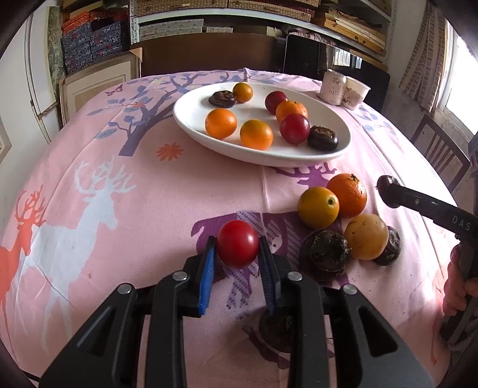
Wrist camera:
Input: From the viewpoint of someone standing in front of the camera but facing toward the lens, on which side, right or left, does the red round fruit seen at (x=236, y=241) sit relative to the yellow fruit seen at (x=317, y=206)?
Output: right
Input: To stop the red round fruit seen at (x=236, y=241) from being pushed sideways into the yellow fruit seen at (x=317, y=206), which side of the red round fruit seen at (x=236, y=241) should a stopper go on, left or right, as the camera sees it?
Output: right
